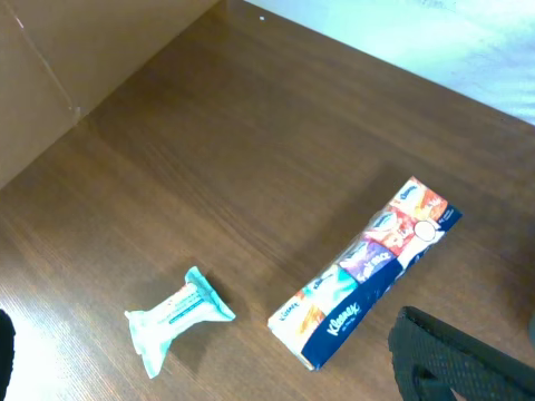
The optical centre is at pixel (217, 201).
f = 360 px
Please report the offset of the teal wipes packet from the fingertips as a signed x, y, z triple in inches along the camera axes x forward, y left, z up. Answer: (13.5, 1.0, -3.6)
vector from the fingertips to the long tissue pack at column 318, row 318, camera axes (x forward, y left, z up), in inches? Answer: (12.1, -4.5, -3.8)
